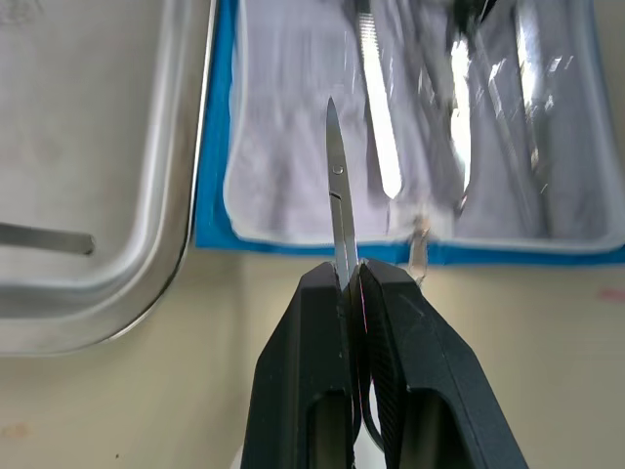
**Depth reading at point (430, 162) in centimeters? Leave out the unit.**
16.2

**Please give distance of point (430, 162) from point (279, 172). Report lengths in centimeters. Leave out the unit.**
6.3

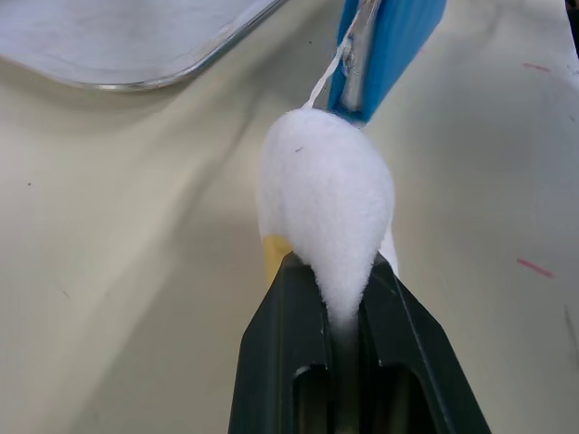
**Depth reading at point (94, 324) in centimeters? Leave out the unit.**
11.7

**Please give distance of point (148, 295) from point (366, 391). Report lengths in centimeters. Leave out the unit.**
8.8

